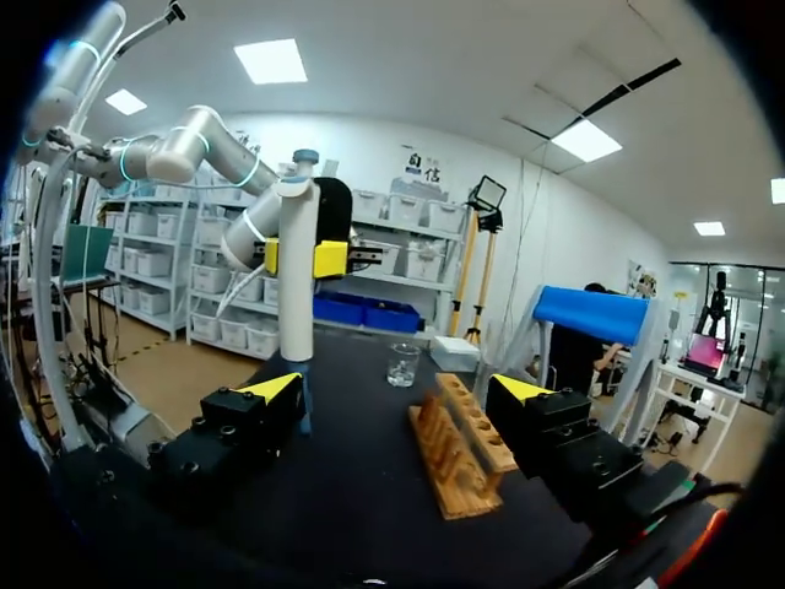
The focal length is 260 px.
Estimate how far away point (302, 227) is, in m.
0.148
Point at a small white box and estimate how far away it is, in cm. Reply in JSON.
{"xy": [445, 215], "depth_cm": 201.2}
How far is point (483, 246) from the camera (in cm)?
259.7
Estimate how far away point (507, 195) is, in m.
2.607
